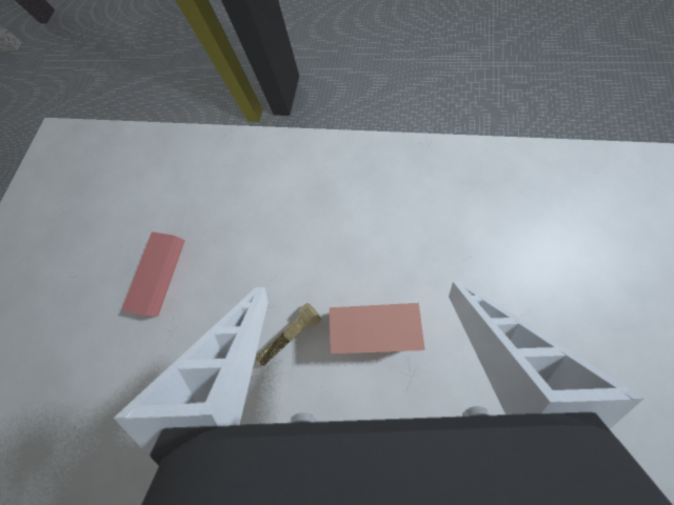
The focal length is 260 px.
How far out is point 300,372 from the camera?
0.765 ft

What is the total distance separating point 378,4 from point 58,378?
7.108 feet

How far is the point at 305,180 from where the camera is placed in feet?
0.940

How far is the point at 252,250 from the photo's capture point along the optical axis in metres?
0.271

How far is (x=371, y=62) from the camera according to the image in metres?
1.457

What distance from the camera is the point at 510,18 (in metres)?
1.423

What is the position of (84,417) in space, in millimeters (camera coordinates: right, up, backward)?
(-240, -157, -246)

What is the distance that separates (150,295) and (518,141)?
405 mm

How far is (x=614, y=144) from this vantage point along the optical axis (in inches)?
10.04

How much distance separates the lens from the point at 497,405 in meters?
0.209

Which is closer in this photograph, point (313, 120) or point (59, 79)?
point (313, 120)

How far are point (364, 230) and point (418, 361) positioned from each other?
0.426 ft

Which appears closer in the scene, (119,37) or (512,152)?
(512,152)

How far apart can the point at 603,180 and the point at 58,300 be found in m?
0.576

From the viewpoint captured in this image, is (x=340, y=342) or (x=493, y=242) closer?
(x=340, y=342)

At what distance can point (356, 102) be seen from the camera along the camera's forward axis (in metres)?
1.395

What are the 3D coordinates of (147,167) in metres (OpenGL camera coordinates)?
(-0.233, 0.105, -0.318)

